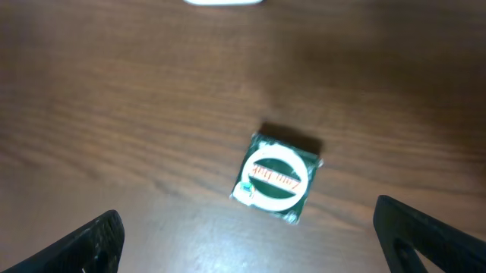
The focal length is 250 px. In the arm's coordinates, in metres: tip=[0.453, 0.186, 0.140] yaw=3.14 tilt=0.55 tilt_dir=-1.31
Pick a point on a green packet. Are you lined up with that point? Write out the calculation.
Green packet: pixel (279, 167)
Spot straight below the gripper: (263, 189)
Error right in the image ≈ 0.013 m
Error up in the image ≈ 0.019 m
Image right, in the arm's axes = (cos(yaw), sin(yaw)) = (cos(3.14), sin(3.14)) = (-1.000, 0.002)
Image up, in the arm's axes = (-sin(yaw), cos(yaw)) = (-0.002, -1.000)
Move = error right × image right + error up × image up = 0.013 × (-1.000, 0.002) + 0.019 × (-0.002, -1.000) = (-0.013, -0.019) m
New position = tip + move = (0.453, 0.186) + (-0.013, -0.019) = (0.440, 0.167) m
Distance to move = √((-0.013)² + (-0.019)²) = 0.023 m
Lined up (within 0.02 m)? 0.023 ≥ 0.02, so no
